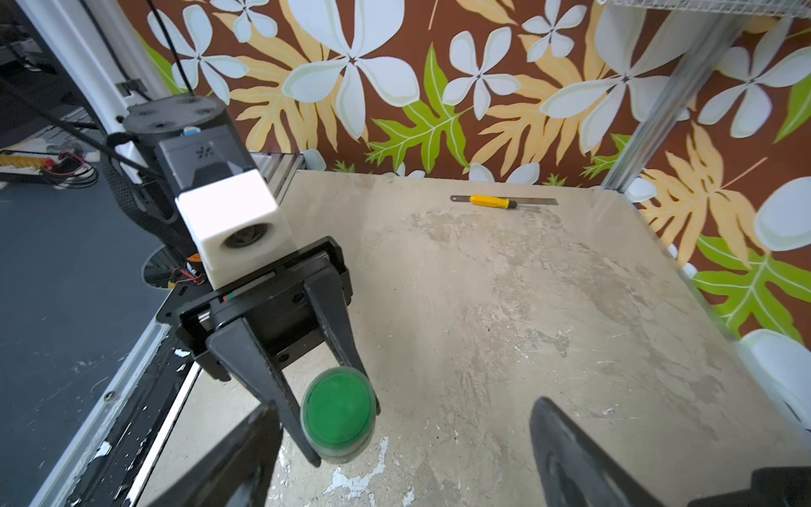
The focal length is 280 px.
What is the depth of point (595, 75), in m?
0.523
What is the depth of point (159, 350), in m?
0.353
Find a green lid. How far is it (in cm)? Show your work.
Position in the image: (339, 398)
Edges: (302, 410), (374, 410)
Size in the image = 374 - 302 = 72 px
Real size ≈ 3.2 cm
Depth = focal length × real size / size in the image = 280 × 3.2 / 72 = 12.4 cm
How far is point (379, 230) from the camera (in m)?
0.510
